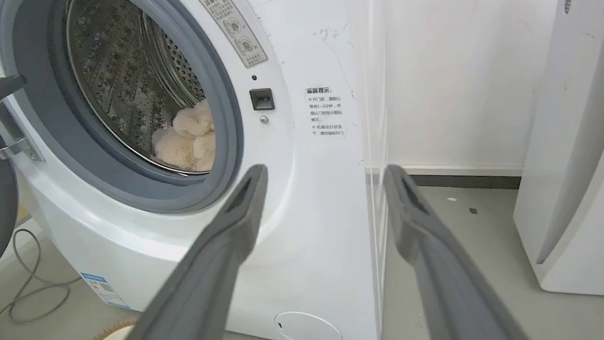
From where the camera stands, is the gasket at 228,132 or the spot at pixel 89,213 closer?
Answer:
The gasket at 228,132, I think.
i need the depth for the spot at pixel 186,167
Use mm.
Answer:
About 539 mm.
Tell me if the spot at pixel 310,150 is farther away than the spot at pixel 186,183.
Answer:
No.
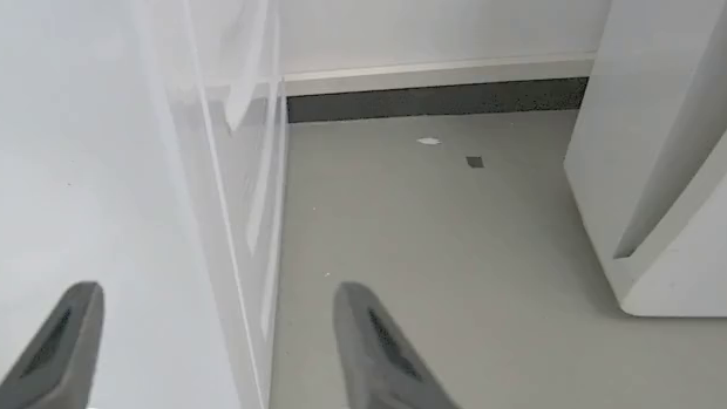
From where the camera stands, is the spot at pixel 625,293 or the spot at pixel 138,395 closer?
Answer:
The spot at pixel 138,395, I think.
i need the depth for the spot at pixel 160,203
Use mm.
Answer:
About 217 mm.
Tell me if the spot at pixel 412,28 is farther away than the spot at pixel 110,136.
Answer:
Yes.
